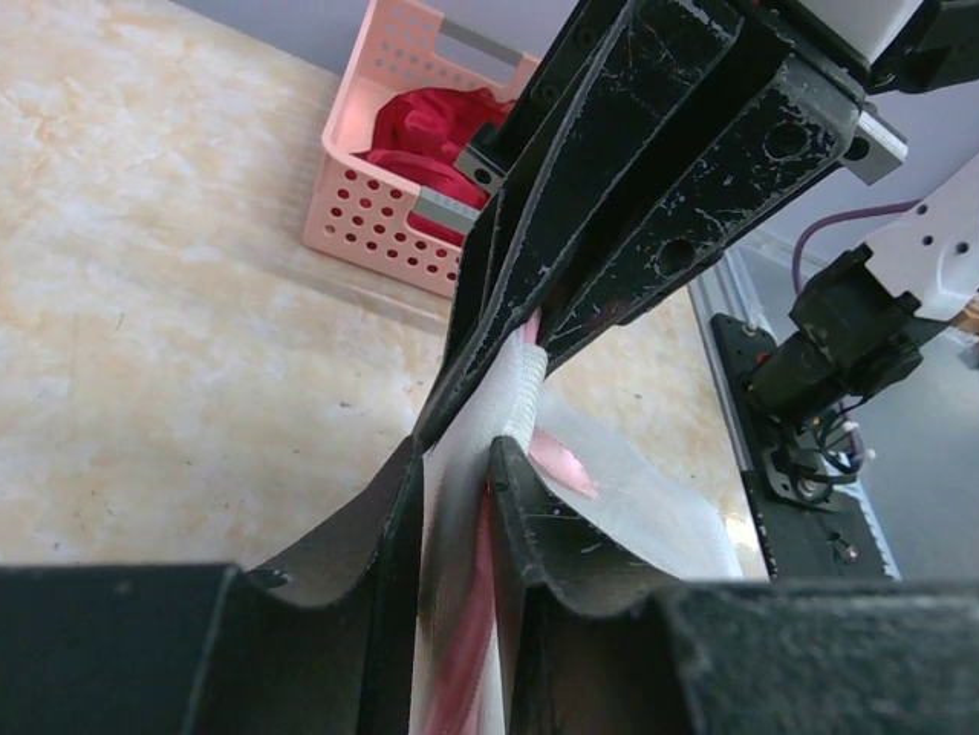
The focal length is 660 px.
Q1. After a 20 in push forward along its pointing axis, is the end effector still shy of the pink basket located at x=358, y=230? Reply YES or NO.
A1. NO

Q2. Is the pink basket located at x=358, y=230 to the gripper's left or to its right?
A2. Left

